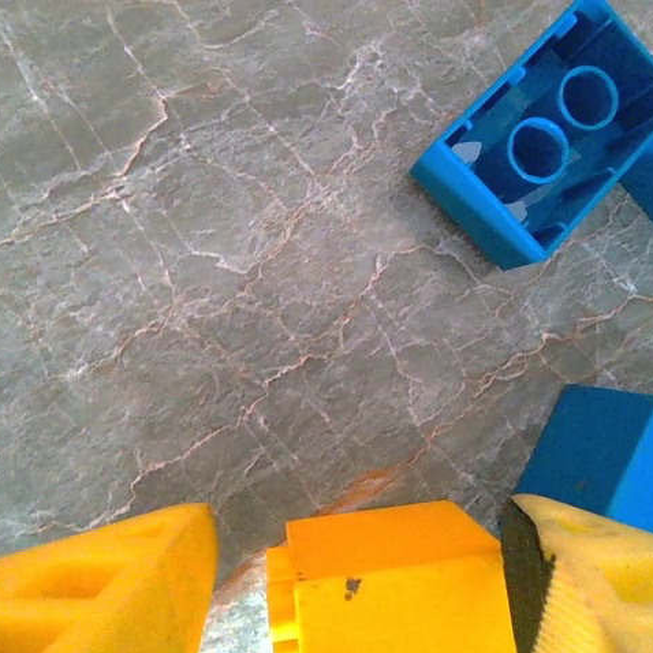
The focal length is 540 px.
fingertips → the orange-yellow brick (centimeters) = 1
